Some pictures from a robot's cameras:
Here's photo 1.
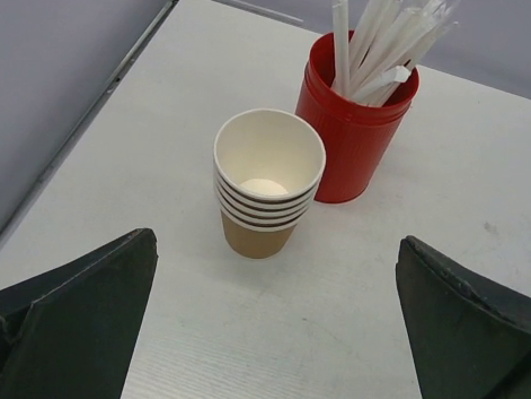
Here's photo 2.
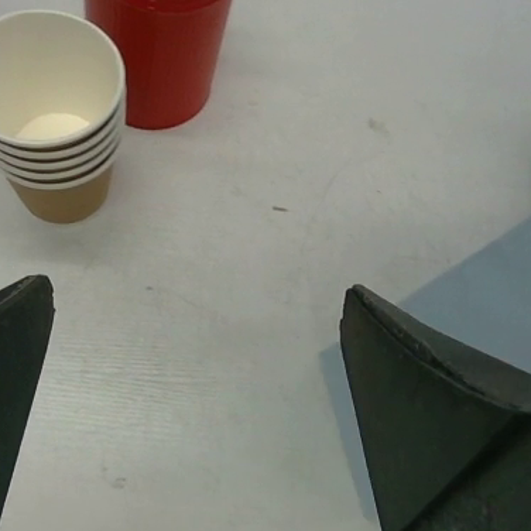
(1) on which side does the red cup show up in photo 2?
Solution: left
